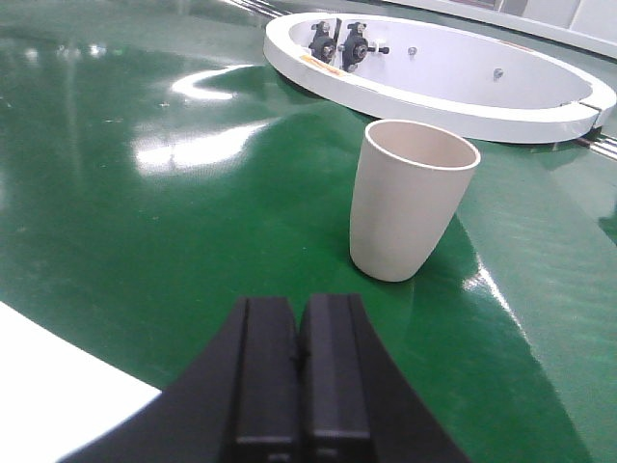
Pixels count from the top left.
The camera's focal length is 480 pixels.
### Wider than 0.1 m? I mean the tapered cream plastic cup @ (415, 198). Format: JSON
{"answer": false}

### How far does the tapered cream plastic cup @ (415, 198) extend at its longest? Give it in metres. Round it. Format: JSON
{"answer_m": 0.12}

